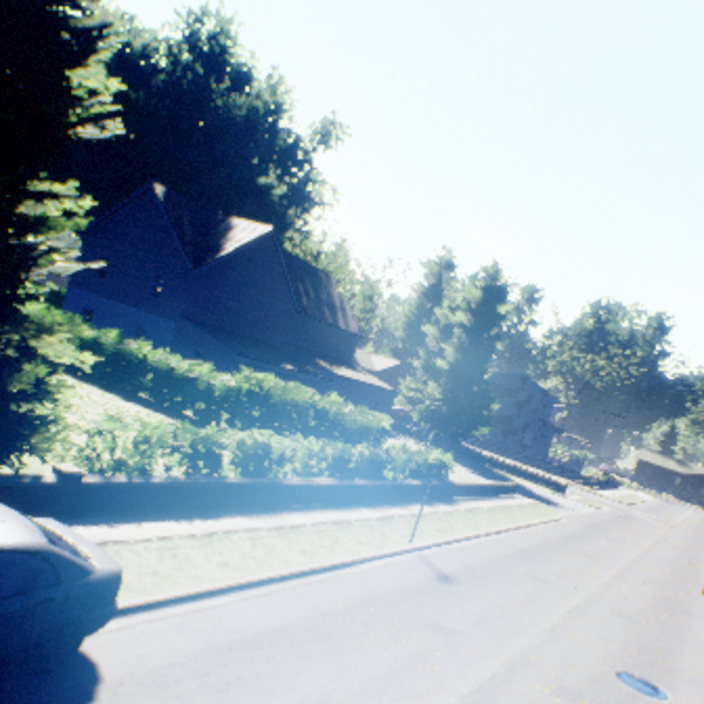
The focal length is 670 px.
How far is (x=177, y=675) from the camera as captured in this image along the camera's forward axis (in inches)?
333

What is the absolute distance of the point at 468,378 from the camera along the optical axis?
177 ft

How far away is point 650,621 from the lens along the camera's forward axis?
1862cm

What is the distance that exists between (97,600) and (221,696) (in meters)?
1.95

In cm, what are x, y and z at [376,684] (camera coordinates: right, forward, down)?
(37, 973, 505)

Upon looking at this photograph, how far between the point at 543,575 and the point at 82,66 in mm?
17904

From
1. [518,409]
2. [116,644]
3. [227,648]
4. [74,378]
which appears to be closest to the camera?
[116,644]

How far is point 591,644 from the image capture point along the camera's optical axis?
14.7m

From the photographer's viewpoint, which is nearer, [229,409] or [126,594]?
[126,594]

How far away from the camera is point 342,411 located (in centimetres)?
2635

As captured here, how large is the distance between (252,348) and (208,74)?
29472 mm

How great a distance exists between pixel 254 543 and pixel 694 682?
10578 millimetres

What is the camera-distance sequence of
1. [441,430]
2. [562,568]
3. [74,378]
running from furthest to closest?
[441,430]
[74,378]
[562,568]

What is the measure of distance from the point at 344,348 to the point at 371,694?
47.8 metres

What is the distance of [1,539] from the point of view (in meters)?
7.18

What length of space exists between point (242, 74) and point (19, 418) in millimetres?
51369

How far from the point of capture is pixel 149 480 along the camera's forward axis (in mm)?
14417

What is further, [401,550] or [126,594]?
[401,550]

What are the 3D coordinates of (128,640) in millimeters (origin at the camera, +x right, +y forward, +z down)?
(-3001, 9048, 3941)

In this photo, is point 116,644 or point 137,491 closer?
point 116,644

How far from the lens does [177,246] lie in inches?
1665

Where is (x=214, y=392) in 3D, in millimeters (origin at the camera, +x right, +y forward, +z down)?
(-5839, 29601, 1921)

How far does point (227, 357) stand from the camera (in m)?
45.4
